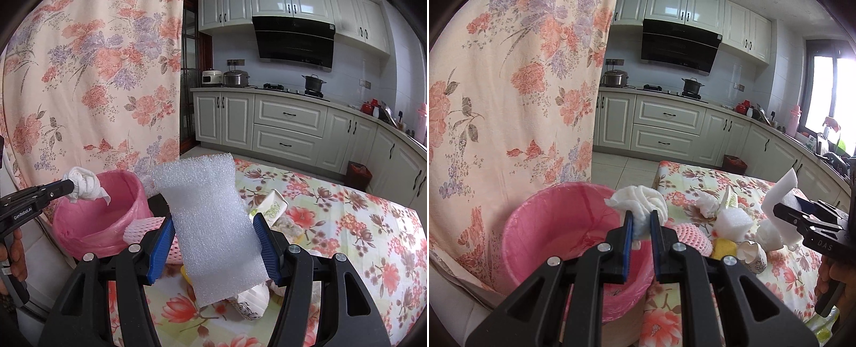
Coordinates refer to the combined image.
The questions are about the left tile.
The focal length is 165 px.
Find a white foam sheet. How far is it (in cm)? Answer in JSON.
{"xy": [210, 227], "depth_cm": 10.3}
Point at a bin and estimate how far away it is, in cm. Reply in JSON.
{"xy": [106, 213], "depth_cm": 41.1}
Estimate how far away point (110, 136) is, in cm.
42.0
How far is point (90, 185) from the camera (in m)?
0.179
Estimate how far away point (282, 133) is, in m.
1.530
